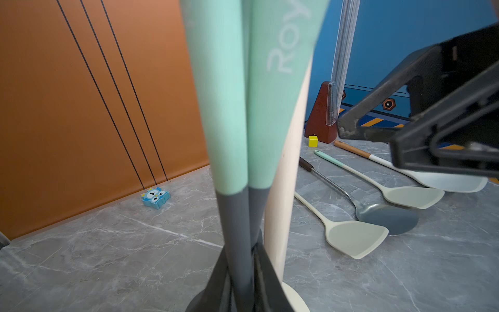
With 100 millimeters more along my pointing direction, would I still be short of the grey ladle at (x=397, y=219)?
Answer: yes
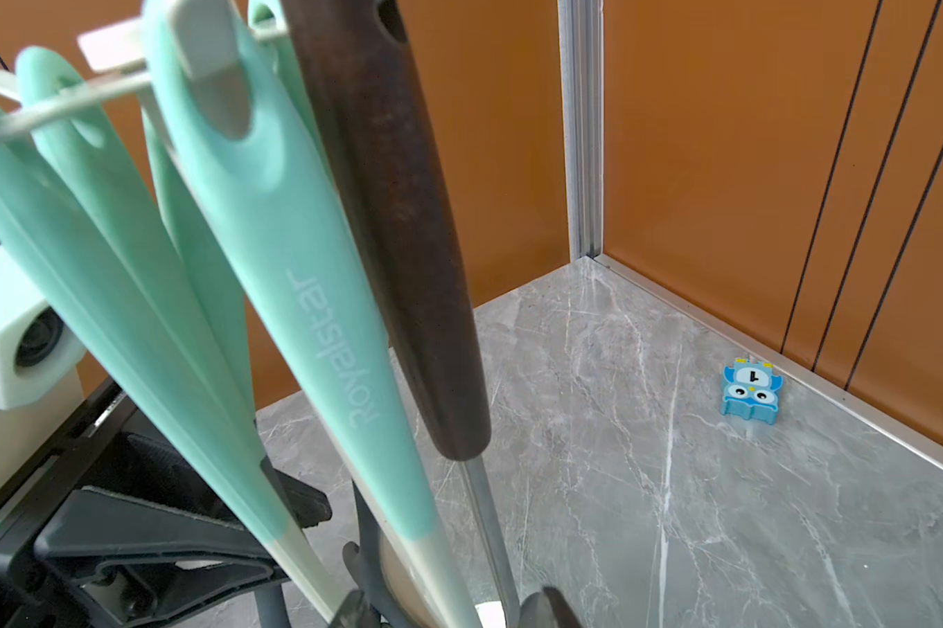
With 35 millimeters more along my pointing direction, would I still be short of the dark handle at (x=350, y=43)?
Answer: no
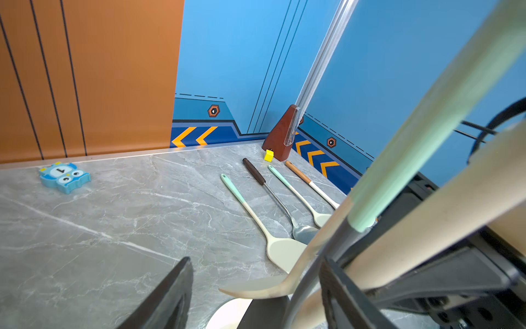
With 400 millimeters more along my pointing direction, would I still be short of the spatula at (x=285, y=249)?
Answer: no
